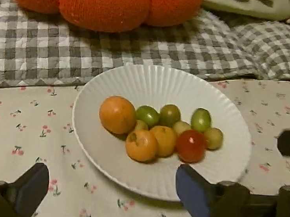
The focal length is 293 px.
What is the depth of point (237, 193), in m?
0.091
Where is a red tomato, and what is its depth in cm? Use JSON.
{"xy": [190, 146], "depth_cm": 31.2}
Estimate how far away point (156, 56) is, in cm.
44.9
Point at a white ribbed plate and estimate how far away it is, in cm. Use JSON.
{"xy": [229, 162], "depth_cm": 30.8}
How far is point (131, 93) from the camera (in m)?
0.392
